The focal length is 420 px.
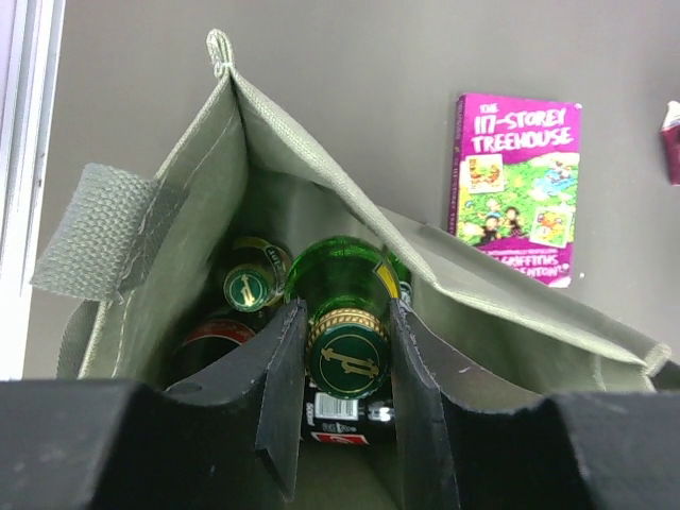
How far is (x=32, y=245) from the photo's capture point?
1.334 feet

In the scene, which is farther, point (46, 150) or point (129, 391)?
point (46, 150)

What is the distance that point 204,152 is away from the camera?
0.145 m

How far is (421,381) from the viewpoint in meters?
0.082

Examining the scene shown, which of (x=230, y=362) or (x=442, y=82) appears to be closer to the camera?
(x=230, y=362)

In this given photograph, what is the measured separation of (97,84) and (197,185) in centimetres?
32.6

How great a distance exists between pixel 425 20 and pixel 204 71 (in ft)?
0.777

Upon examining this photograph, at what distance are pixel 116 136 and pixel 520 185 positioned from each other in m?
0.413

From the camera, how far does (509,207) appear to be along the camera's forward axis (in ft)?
1.445

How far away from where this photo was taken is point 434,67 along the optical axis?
44.4cm

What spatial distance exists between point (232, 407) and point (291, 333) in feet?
0.173

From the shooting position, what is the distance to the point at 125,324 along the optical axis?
0.485 ft

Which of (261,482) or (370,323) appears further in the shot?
(370,323)

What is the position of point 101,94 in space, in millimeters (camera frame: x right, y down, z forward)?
(-235, -156, 395)

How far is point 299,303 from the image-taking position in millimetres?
137

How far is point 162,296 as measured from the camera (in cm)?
19.1

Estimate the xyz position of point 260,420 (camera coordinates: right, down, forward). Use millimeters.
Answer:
(-15, 30, 75)

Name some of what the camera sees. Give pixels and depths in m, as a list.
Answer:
- green bottle (349,367): 0.129 m
- bag (319,159): 0.135 m
